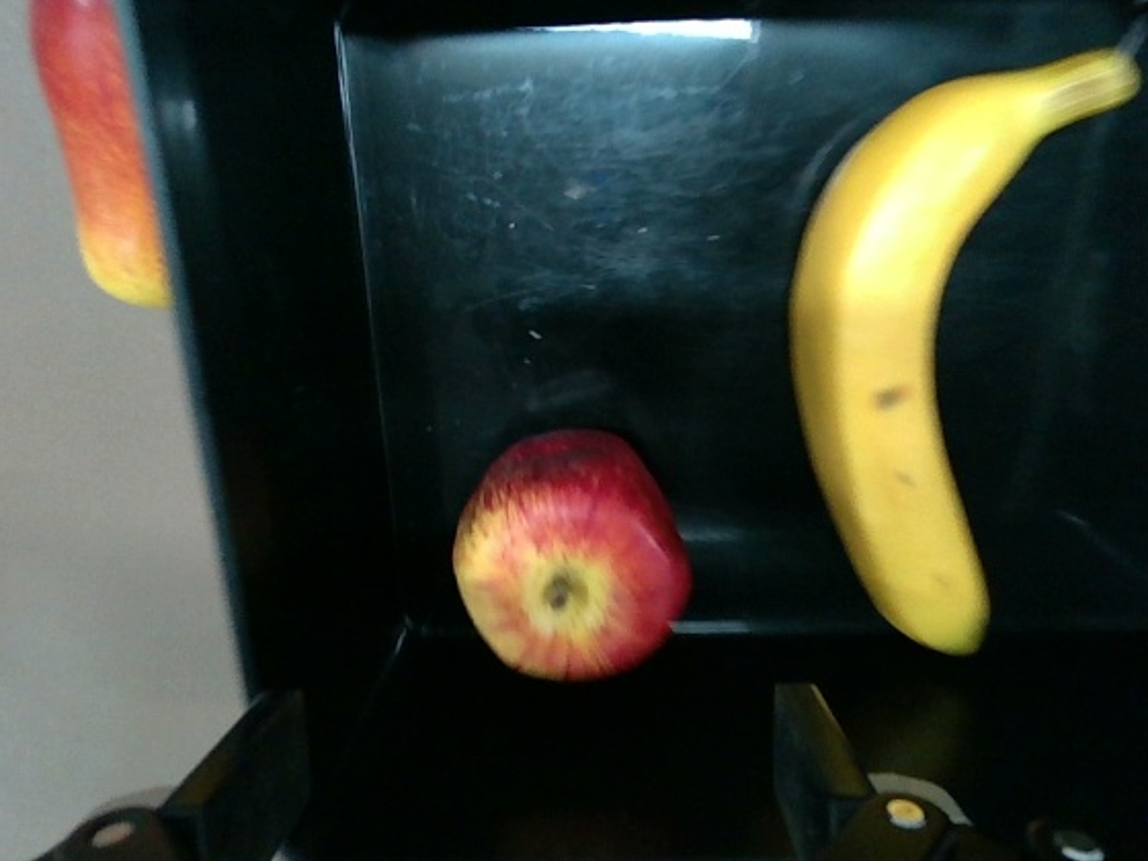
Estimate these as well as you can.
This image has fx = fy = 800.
How wide must the gripper open to fit around the small round apple at (568,558)? Report lengths in millimeters.
Approximately 64 mm
camera to the small round apple at (568,558) distance pls
Report lengths in millimeters.
Approximately 219 mm
